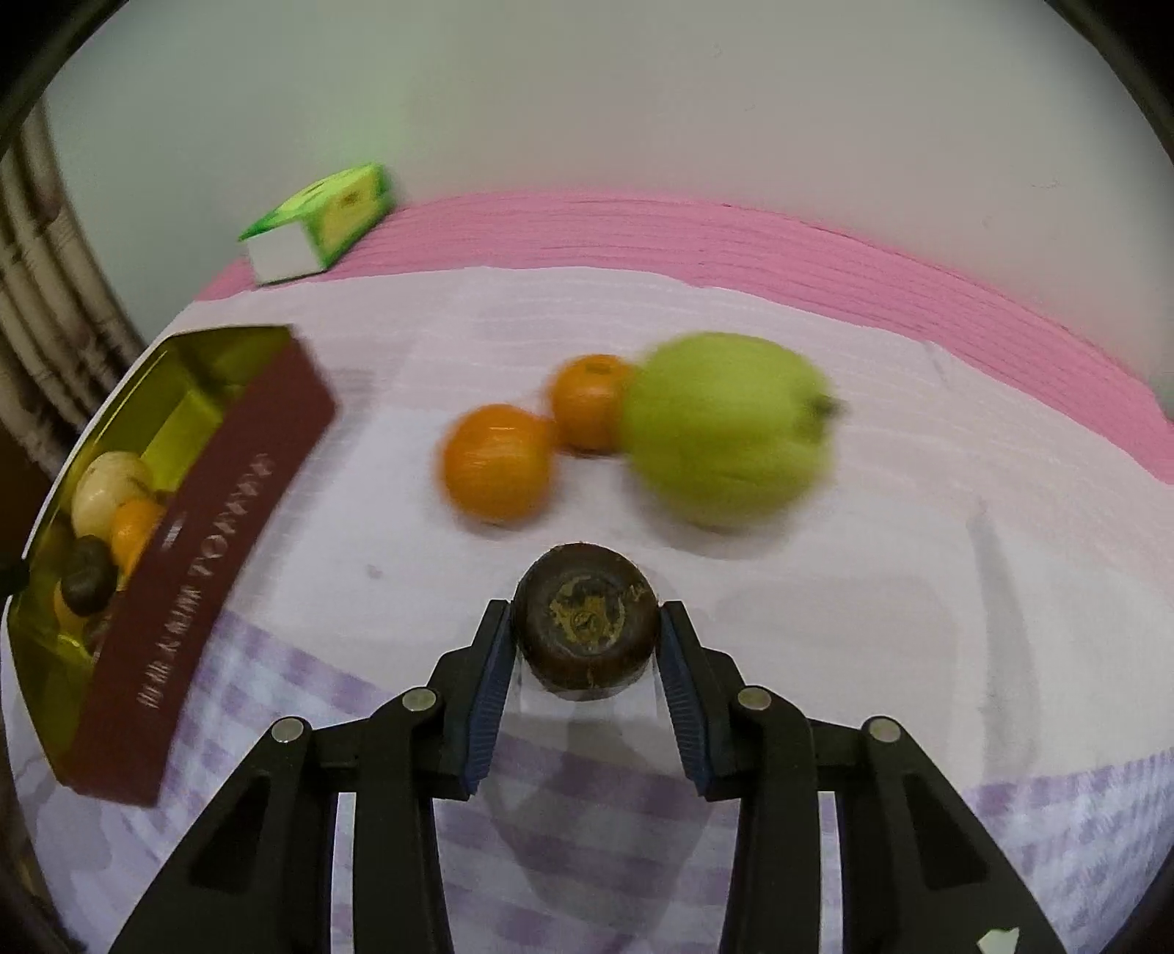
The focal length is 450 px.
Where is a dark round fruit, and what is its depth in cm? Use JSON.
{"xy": [585, 607], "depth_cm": 10.5}
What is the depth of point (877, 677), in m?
0.117
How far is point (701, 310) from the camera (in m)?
0.224
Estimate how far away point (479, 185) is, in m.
0.339
